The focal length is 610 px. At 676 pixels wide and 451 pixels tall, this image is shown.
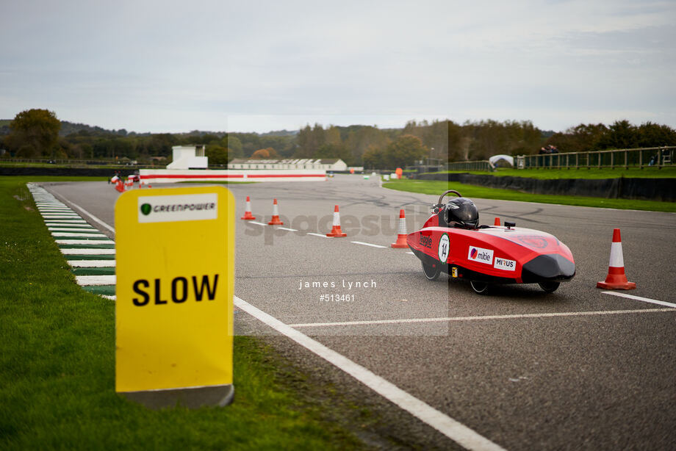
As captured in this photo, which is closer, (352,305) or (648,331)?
(648,331)

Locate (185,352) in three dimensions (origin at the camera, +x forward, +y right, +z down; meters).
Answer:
(3.62, -0.90, 0.75)

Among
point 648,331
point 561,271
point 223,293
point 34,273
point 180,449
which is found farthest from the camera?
point 34,273

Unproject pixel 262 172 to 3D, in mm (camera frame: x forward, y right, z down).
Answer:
(57219, -7034, -4976)

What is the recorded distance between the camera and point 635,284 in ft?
25.3

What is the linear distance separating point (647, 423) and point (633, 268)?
6.30m

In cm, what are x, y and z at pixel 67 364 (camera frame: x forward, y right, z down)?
(435, -192, 99)

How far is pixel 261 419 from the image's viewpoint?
3.47 m

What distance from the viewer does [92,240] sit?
12.4 metres

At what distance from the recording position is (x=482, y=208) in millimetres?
23438

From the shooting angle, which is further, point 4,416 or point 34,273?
point 34,273

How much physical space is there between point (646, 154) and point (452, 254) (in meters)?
31.3

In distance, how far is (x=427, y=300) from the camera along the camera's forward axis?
6945mm

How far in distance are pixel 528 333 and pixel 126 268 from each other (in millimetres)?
3610

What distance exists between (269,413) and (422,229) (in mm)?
5275

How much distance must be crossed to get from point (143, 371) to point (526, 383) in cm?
251

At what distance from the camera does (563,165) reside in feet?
148

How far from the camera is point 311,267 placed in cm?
927

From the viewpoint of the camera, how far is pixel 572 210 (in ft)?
69.8

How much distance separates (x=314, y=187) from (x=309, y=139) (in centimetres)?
2833

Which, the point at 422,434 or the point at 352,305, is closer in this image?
the point at 422,434

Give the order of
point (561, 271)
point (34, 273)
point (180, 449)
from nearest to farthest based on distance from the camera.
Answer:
1. point (180, 449)
2. point (561, 271)
3. point (34, 273)

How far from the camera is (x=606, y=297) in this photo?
7109 mm
